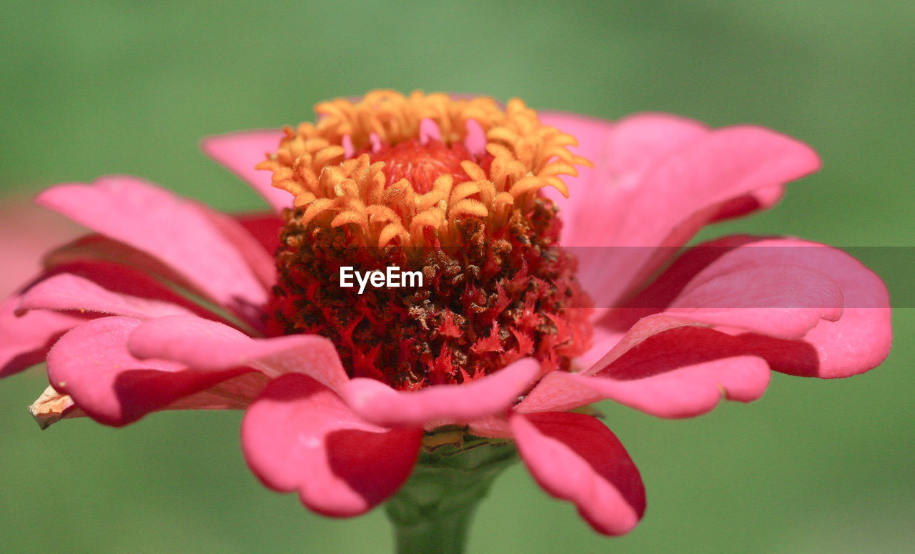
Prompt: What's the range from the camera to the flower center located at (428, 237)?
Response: Its depth is about 8.0 centimetres.

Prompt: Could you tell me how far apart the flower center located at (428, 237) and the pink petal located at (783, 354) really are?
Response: Somewhere around 2.4 centimetres.

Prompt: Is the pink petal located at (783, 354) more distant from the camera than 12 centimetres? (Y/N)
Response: N.

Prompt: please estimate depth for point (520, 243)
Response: 8.3 centimetres.

